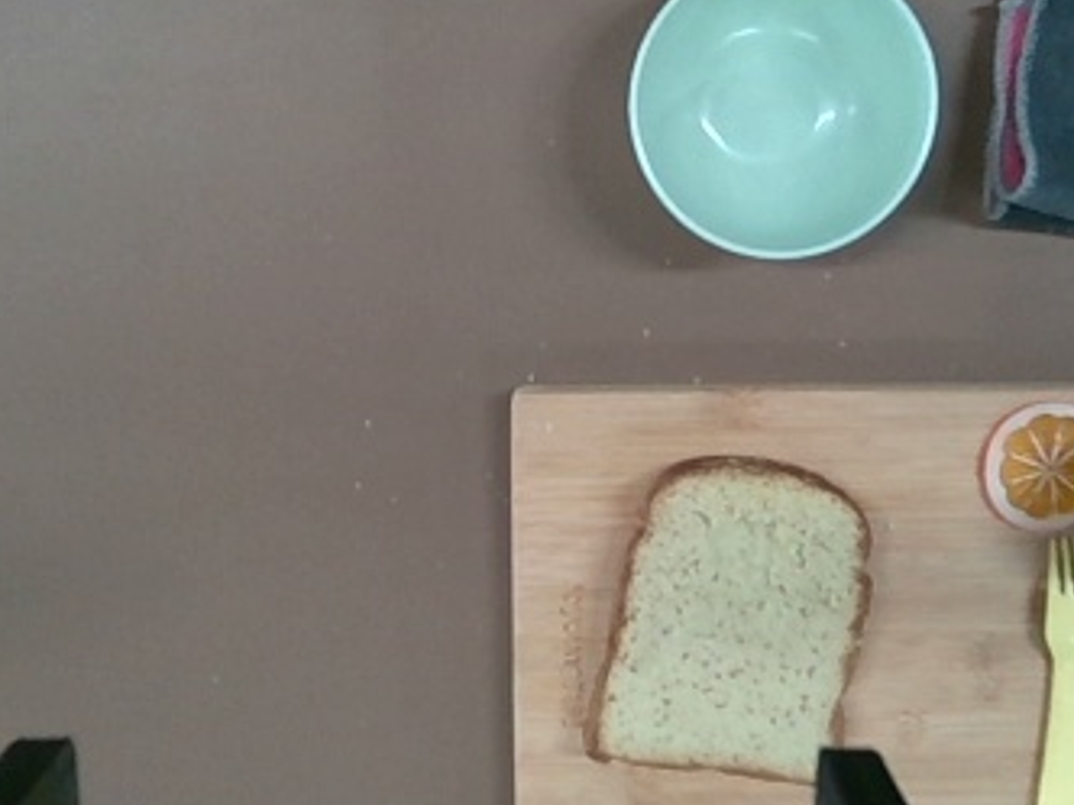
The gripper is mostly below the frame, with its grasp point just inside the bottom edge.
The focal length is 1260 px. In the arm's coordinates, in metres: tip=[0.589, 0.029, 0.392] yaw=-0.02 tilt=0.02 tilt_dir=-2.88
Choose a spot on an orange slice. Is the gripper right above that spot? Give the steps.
Orange slice: at (1040, 460)
Where the gripper would land: (529, 348)
Gap right in the image ≈ 0.221 m
Gap up in the image ≈ -0.050 m
Image right, in the arm's axes = (cos(yaw), sin(yaw)) = (cos(-0.02), sin(-0.02)) = (1.000, -0.020)
Image up, in the arm's axes = (-sin(yaw), cos(yaw)) = (0.020, 1.000)
Move = gap right * image right + gap up * image up = 0.221 * (1.000, -0.020) + (-0.050) * (0.020, 1.000) = (0.220, -0.054) m
Goal = tip + move = (0.589, 0.029) + (0.220, -0.054) = (0.809, -0.025) m
Distance to move = sqrt(0.220^2 + (-0.054)^2) = 0.227 m
Lined up (within 0.02 m)? 0.227 >= 0.02, so no
